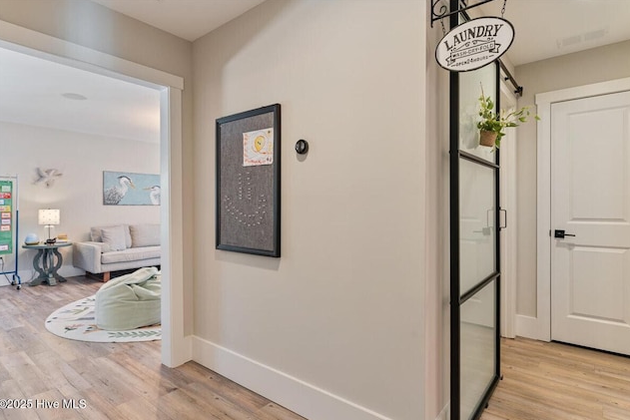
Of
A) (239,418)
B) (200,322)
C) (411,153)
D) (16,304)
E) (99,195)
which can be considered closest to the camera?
(411,153)

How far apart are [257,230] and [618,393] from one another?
2.62 metres

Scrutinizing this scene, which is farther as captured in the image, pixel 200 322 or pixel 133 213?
pixel 133 213

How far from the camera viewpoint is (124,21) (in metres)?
2.39

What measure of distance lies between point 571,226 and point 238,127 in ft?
9.77

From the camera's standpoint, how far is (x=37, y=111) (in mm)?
4979

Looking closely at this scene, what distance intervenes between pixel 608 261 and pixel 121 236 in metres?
6.89

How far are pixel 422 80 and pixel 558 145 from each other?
2.31 metres

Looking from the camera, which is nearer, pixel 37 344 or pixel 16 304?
pixel 37 344

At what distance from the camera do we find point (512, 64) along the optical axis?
10.9 ft

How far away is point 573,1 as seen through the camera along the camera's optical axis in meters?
2.28

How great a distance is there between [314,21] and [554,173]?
2.59 metres

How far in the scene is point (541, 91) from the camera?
324 centimetres

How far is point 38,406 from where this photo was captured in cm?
216

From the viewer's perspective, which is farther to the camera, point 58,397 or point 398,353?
point 58,397

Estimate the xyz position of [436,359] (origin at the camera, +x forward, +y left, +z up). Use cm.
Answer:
(174, -61, -75)

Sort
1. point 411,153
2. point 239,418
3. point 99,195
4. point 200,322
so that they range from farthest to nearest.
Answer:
point 99,195, point 200,322, point 239,418, point 411,153

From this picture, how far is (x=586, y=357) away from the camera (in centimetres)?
287

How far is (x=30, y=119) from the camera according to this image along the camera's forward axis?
17.7 feet

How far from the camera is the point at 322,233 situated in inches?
77.4

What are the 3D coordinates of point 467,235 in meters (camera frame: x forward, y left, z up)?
(1.89, -0.83, -0.14)

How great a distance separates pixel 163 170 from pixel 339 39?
1.65 meters

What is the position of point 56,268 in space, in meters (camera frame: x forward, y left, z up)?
(5.68, 4.21, -0.96)
